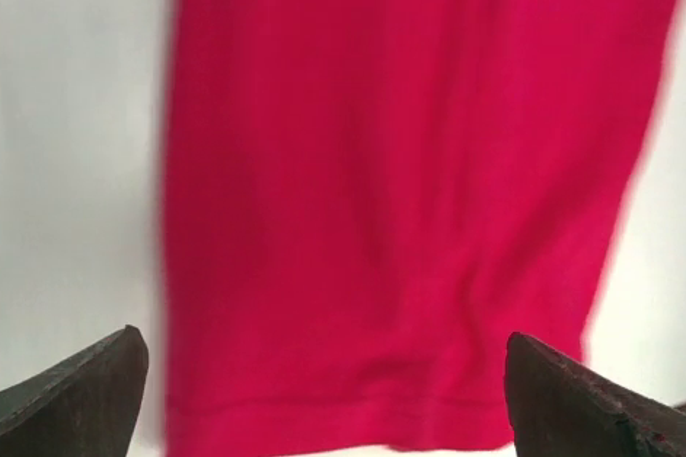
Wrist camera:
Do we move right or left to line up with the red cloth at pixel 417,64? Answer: right
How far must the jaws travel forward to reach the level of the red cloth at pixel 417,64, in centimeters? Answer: about 12 centimeters
